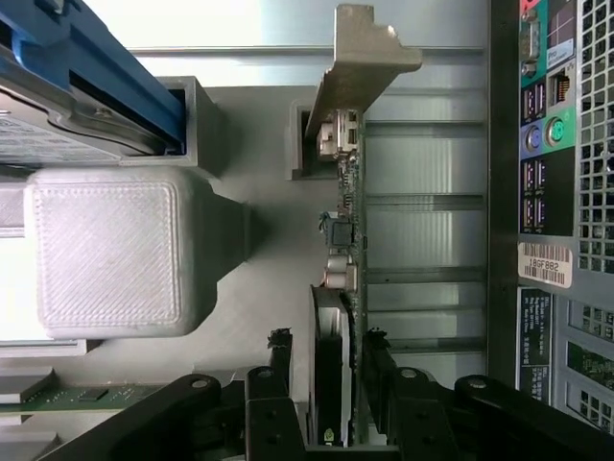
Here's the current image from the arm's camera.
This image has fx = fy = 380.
depth gap pixel 456,43 vs pixel 184,333 - 13.8 cm
3D dist pixel 521,120 to the graphics card at 348,231 - 12.2 cm
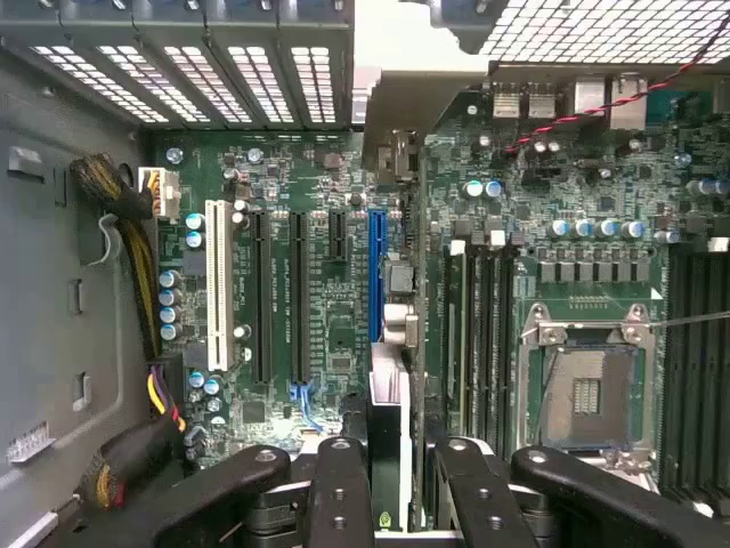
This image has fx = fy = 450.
3D dist the gpu at 388,438 to pixel 164,394 - 12.9 cm
